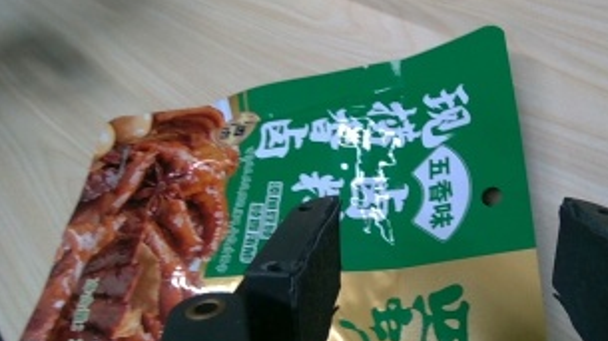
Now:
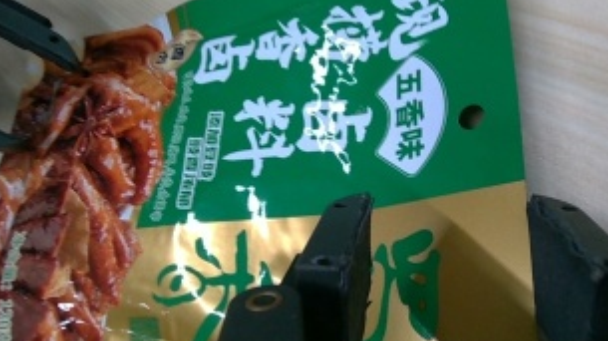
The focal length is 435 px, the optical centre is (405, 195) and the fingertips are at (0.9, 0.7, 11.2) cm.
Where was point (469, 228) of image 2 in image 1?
[493, 284]
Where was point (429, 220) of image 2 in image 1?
[459, 276]
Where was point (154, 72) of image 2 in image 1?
[218, 146]
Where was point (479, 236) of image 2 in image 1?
[501, 291]
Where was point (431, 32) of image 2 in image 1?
[457, 128]
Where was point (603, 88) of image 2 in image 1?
[591, 176]
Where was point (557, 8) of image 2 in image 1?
[554, 114]
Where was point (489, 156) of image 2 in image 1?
[506, 227]
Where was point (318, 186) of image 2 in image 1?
[363, 247]
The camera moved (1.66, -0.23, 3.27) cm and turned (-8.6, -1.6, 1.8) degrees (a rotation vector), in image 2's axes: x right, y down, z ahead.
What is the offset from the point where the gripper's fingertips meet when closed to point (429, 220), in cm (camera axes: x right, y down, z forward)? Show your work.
Same point in image 1: (459, 276)
Lens distortion: small
Corrected for the turn = (459, 276) rotated by (8.6, 1.6, -1.8) degrees = (472, 208)
Parallax in x = 472 - 429 = 43 px
Pixels from centre = 472 - 405 = 67 px
Depth = (focal length * move right - pixels from centre * move ahead) / parallax = (435 * 1.66 - 67 * 3.27) / 43 = (722.1 - 219.09) / 43 = 503.01 / 43 = 11.7 cm
Right of the camera = (x - centre x) * depth / focal length = (429 - 405) * 11.7 / 435 = 0.6 cm
Down from the camera = (y - centre y) * depth / focal length = (220 - 195) * 11.7 / 435 = 0.7 cm
From the fingertips = (right, down, depth) - fingertips = (0.6, 0.7, 11.7) - (0.9, 0.7, 11.2) = (-0.3, 0.0, 0.5) cm
Between the fingers? yes
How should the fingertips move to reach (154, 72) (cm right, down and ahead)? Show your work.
Same point in image 1: (218, 146)
Lens distortion: small
Corrected for the turn = (218, 146) rotated by (8.6, 1.6, -1.8) degrees = (225, 85)
Parallax in x = 225 - 154 = 71 px
Pixels from centre = 225 - 405 = -180 px
Depth = (focal length * move right - pixels from centre * move ahead) / parallax = (435 * 1.66 - (-180) * 3.27) / 71 = (722.1 - (-588.6)) / 71 = 1310.7 / 71 = 18.5 cm
Right of the camera = (x - centre x) * depth / focal length = (154 - 405) * 18.5 / 435 = -10.7 cm
Down from the camera = (y - centre y) * depth / focal length = (72 - 195) * 18.5 / 435 = -5.2 cm
From the fingertips = (right, down, depth) - fingertips = (-10.7, -5.2, 18.5) - (0.9, 0.7, 11.2) = (-11.6, -5.9, 7.3) cm
Between the fingers? no
